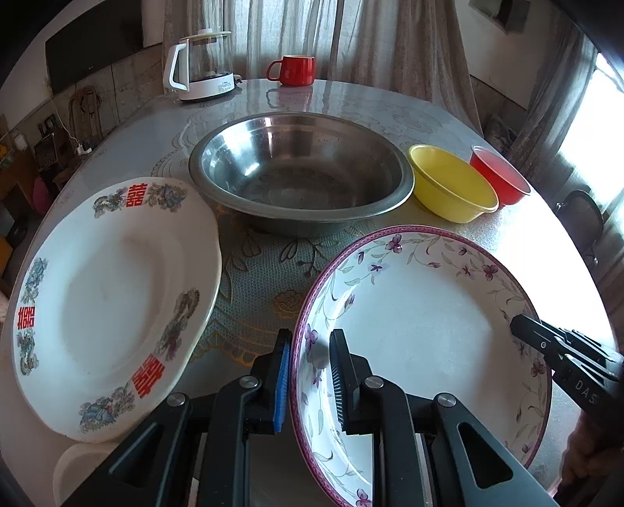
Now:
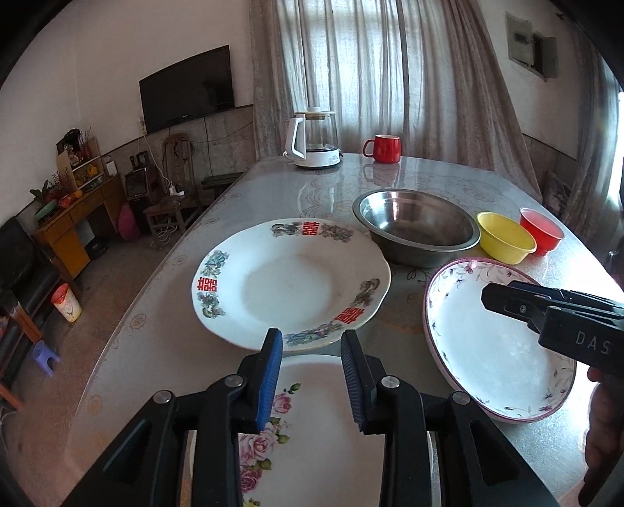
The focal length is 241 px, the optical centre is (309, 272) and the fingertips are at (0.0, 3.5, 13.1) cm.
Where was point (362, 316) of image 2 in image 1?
[159, 384]
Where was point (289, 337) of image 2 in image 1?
[84, 411]
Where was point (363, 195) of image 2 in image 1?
[216, 130]
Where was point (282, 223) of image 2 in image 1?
[106, 194]
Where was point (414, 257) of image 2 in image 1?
[289, 228]
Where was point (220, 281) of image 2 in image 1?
[37, 307]
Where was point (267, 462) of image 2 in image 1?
out of view
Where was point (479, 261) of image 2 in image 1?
[414, 232]
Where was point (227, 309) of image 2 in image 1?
[41, 355]
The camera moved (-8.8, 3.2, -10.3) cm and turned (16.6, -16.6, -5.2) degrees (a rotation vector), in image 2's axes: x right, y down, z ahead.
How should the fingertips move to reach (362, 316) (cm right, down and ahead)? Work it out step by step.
Match in image 1: (159, 384)
Lens distortion: too large to triangulate
Estimated depth: about 18.2 cm
Right of the camera: about 4.1 cm
Down from the camera: about 3.5 cm
Offset = (right, down, depth) - fingertips = (4.1, 3.5, 18.2) - (0.0, 3.5, 13.1) = (4.1, 0.0, 5.1) cm
Between the fingers? no
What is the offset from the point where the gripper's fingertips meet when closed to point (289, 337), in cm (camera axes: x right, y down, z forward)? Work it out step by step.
Match in image 1: (84, 411)
Lens distortion: too large to triangulate
Estimated depth: about 17.8 cm
Right of the camera: about -1.5 cm
Down from the camera: about 5.0 cm
Offset = (right, down, depth) - fingertips = (-1.5, 5.0, 17.8) - (0.0, 3.5, 13.1) = (-1.5, 1.5, 4.7) cm
Between the fingers? no
